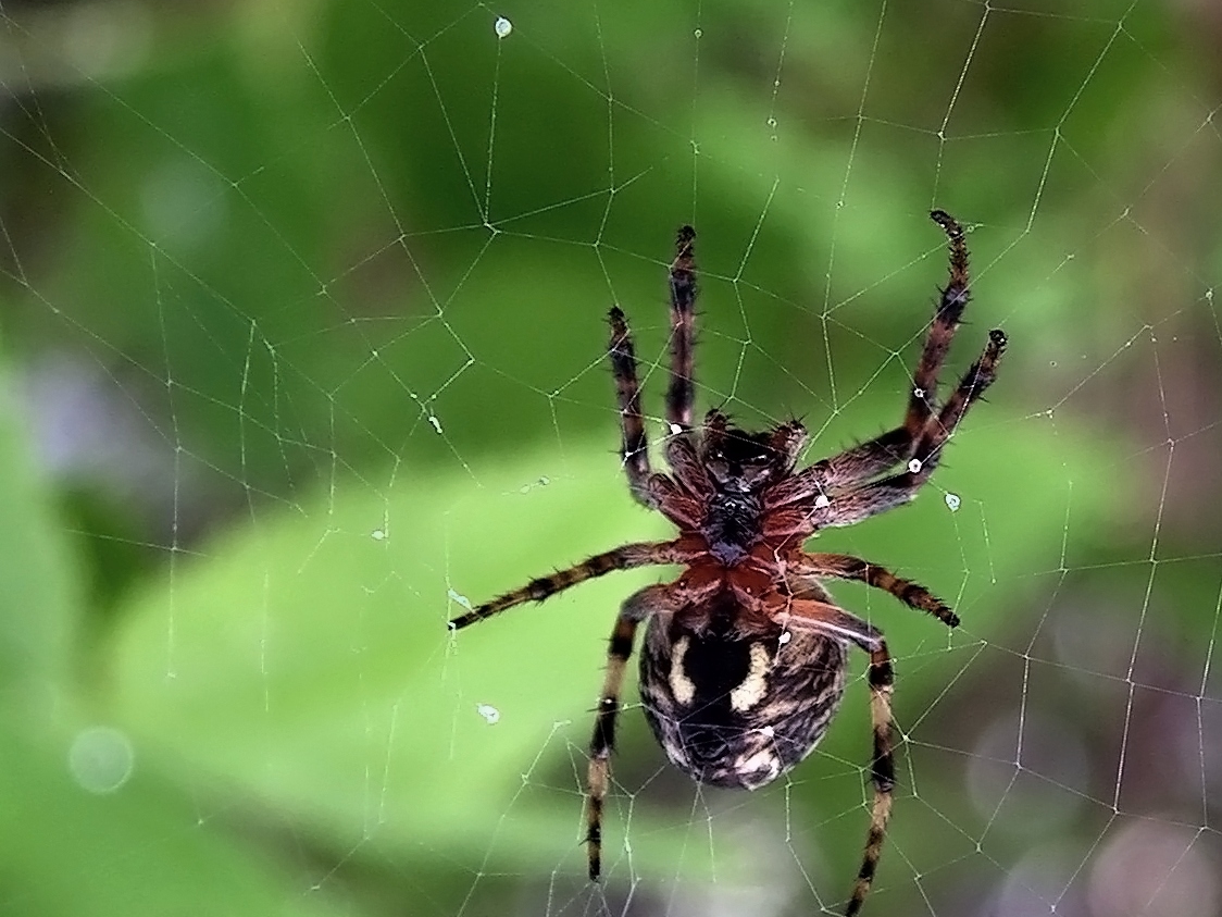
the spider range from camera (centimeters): 8
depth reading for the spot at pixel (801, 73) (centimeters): 8
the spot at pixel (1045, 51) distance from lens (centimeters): 8
